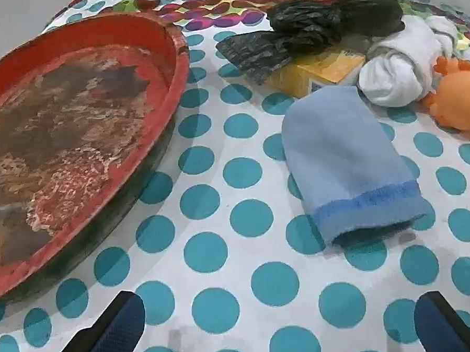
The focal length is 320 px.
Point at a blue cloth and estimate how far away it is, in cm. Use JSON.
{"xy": [354, 183], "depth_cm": 16.3}
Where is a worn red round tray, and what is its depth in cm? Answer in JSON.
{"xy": [41, 156], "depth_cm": 20.9}
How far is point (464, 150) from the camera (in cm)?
21.4
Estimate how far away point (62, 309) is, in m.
0.148
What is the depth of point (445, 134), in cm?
22.3
